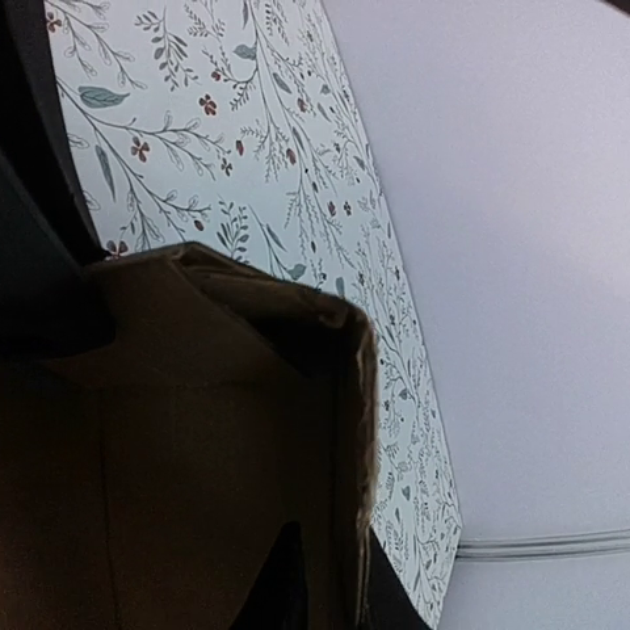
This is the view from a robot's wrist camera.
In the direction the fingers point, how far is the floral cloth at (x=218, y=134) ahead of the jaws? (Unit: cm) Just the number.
24.3
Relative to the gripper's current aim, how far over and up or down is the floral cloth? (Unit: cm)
6.9 left and 7.8 up
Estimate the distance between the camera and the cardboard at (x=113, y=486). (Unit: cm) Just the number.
13.9
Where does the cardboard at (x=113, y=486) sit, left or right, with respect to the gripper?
left
